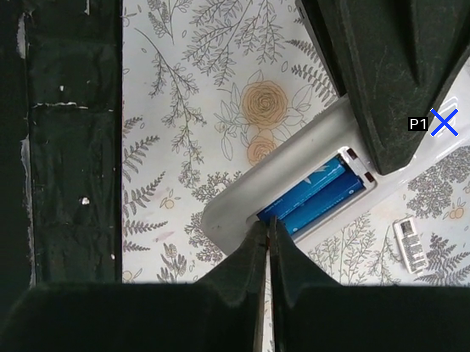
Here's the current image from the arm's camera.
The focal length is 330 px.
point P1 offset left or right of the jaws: 7.0 centimetres to the right
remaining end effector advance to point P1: 2.2 centimetres
